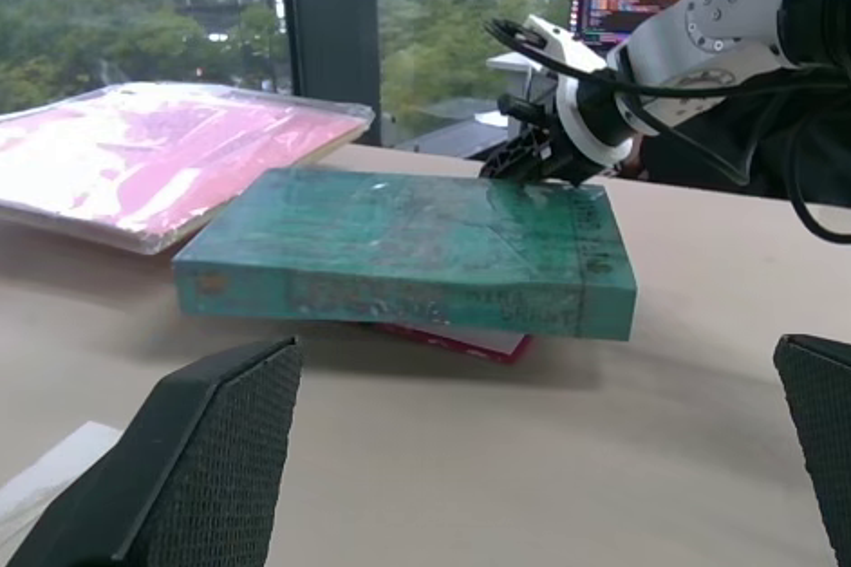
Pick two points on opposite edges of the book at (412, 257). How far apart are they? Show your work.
Actual size: about 24.2 cm
Opposite edges: (190, 242), (635, 273)
Size in pixels = sqrt((635 - 190)^2 + (273 - 242)^2) = 446 px
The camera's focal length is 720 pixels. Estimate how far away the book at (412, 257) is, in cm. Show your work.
Depth = focal length * actual size / size in pixels = 720 * 24.2 / 446 = 39.1 cm
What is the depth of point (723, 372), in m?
0.396
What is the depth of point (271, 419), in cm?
9.0
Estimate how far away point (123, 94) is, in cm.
71.1
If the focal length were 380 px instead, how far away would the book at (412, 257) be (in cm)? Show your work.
Depth = focal length * actual size / size in pixels = 380 * 24.2 / 446 = 20.6 cm
